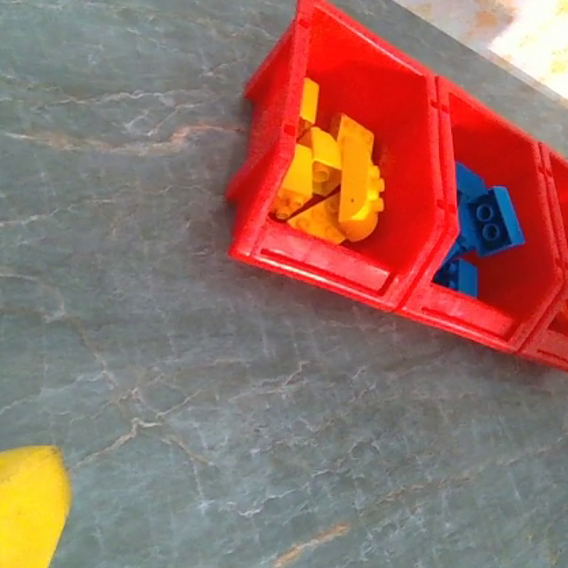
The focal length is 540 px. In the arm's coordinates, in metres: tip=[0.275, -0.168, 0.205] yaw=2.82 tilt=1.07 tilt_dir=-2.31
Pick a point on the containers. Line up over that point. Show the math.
Containers: at (325, 261)
Spot straight below the gripper: (70, 518)
Gap right in the picture ≈ 0.108 m
Gap up in the picture ≈ 0.144 m
Picture right, in the arm's axes = (cos(yaw), sin(yaw)) = (cos(2.82), sin(2.82)) = (-0.949, 0.316)
Picture up, in the arm's axes = (-sin(yaw), cos(yaw)) = (-0.316, -0.949)
Move = gap right · picture right + gap up · picture up = 0.108 · (-0.949, 0.316) + 0.144 · (-0.316, -0.949) = (-0.148, -0.103) m
Goal = tip + move = (0.275, -0.168) + (-0.148, -0.103) = (0.127, -0.271) m
Length of the move = √((-0.148)² + (-0.103)²) = 0.180 m
Lined up to begin with (within 0.02 m)? 0.180 ≥ 0.02, so no
